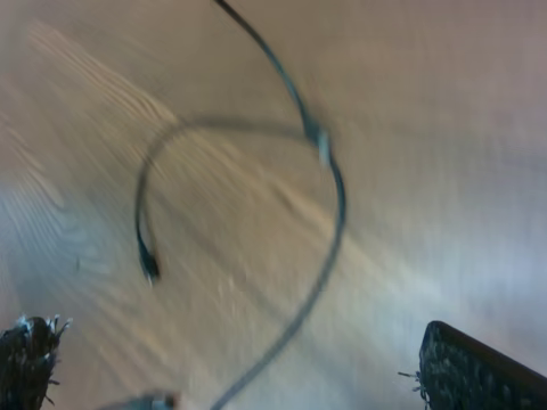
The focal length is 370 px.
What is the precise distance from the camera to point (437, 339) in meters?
0.090

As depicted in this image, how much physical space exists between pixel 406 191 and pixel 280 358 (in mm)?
134

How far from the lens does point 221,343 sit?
10.50 inches

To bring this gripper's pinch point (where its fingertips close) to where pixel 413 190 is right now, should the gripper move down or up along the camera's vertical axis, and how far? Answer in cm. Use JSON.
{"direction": "up", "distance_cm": 4.3}

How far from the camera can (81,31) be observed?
1.743 feet

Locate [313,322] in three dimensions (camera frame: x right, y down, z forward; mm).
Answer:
(26, 76, 241)

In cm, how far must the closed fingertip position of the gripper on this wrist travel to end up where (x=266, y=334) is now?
16.7

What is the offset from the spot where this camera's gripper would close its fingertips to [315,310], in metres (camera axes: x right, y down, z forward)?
(0.035, 0.034, 0.148)

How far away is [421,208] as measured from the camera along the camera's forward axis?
0.759 ft

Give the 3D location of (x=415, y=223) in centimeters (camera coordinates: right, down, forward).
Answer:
(8.5, 1.1, 23.1)

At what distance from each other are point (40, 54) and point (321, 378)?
25.79 inches

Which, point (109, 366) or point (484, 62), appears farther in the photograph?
point (109, 366)

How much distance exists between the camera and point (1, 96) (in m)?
0.614

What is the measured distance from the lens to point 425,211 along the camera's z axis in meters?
0.230

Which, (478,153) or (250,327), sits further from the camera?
(250,327)

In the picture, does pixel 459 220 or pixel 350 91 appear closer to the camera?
pixel 459 220

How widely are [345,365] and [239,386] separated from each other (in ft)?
0.251

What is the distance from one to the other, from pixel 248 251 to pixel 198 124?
14.0 cm

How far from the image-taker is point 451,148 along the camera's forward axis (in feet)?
0.768

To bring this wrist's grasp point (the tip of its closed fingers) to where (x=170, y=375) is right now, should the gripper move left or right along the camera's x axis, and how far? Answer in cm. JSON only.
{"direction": "left", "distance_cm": 7.1}

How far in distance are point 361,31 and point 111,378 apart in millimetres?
352

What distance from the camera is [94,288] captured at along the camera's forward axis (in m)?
0.349

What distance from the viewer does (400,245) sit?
231mm

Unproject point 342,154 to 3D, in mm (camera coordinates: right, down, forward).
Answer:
(48, -36, 267)

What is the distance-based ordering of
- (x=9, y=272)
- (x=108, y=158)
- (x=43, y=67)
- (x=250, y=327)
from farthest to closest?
(x=43, y=67) → (x=9, y=272) → (x=108, y=158) → (x=250, y=327)

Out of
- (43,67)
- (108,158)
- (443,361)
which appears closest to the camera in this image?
(443,361)

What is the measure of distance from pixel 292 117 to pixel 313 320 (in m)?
0.155
